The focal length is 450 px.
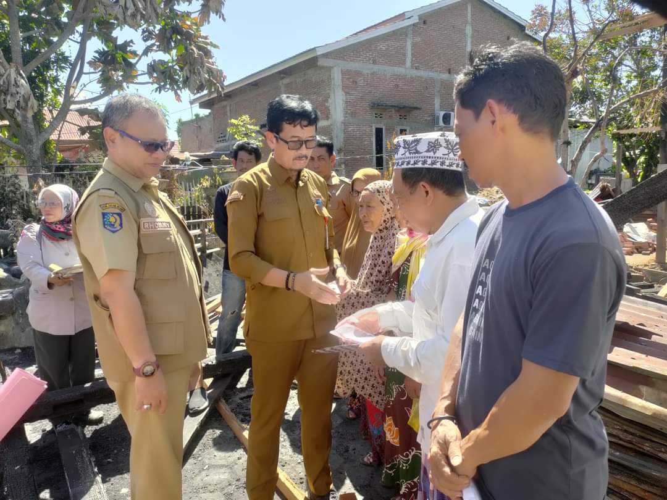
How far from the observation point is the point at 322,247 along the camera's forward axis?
269 cm

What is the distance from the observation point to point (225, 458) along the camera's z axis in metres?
3.26

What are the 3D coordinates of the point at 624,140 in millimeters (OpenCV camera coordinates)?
(11932, -4492, 18641)

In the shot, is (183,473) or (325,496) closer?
(325,496)

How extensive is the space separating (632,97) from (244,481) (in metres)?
9.61

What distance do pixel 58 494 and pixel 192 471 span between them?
0.84 meters

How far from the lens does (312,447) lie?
8.40 feet

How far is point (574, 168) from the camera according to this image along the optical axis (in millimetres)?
9000

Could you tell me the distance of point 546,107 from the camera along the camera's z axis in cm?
111

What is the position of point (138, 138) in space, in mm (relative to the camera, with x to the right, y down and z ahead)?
(-840, -481, 1962)

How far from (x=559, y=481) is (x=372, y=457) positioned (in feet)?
7.47

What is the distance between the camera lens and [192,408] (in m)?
3.69

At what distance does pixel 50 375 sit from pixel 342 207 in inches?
113

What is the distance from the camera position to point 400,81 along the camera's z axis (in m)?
17.5

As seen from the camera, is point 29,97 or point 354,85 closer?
point 29,97

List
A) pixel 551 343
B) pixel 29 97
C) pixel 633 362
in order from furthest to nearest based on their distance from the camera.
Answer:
pixel 29 97 → pixel 633 362 → pixel 551 343

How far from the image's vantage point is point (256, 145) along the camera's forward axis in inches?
197

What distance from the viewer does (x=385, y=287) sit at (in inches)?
112

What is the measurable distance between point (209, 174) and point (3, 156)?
25.7 ft

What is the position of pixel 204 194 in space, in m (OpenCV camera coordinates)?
(-3.50, -1.51, 12.31)

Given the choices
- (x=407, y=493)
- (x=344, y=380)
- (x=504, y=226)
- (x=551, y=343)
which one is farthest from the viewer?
(x=344, y=380)

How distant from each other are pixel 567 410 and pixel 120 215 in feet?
5.52
